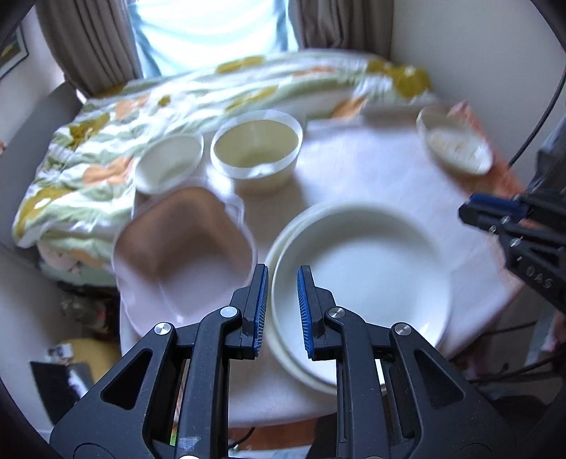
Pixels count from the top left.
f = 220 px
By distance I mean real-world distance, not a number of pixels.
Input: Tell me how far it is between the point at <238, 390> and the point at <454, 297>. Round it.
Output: around 0.26 metres
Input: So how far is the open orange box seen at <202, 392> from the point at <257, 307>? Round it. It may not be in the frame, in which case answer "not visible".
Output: not visible
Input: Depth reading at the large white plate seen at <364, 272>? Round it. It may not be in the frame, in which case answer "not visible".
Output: around 0.22 metres
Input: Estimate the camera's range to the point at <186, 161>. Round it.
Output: around 0.31 metres
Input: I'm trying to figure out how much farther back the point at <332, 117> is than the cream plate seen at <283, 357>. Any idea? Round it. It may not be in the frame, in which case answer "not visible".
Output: around 0.49 metres
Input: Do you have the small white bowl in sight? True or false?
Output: true
